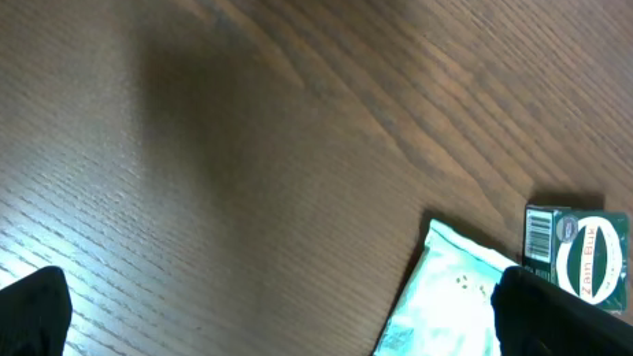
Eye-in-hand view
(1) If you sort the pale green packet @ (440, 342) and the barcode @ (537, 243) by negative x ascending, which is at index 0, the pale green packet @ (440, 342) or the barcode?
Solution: The barcode
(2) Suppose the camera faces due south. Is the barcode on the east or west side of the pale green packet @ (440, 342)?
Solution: West
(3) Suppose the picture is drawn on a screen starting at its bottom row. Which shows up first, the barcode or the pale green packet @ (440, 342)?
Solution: The pale green packet
